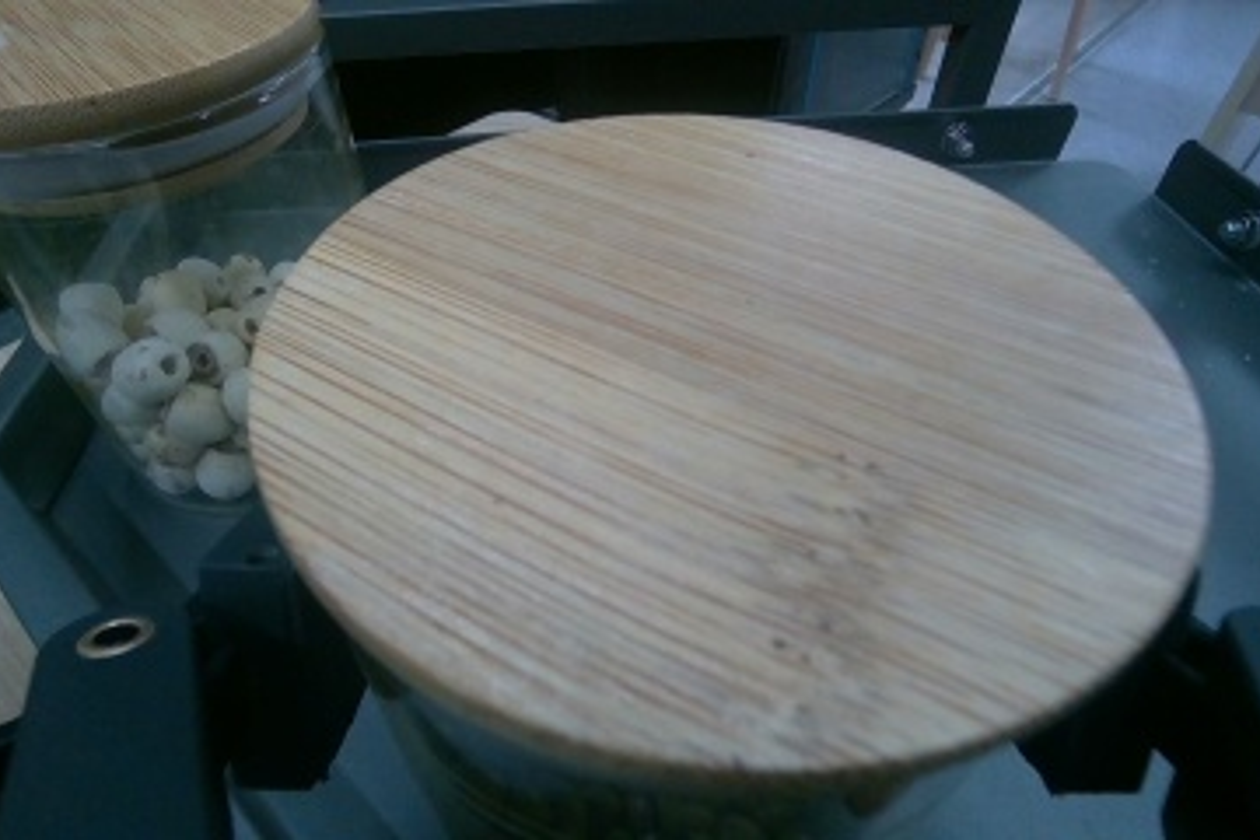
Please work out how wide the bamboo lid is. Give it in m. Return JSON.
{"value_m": 0.08}

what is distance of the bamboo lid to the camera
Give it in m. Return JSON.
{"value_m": 0.07}

